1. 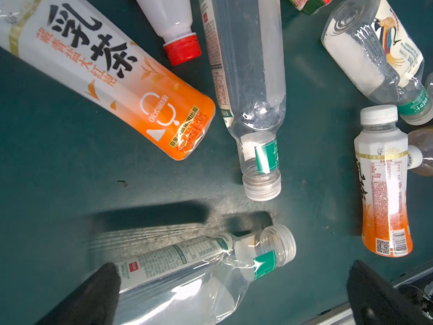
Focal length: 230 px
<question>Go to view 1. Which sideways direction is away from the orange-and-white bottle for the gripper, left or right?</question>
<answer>right</answer>
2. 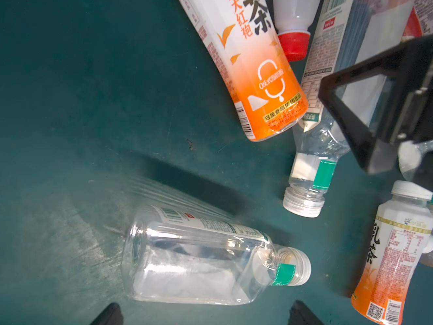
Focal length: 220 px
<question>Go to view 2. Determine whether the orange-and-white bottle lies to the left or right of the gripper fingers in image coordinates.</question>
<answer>right</answer>
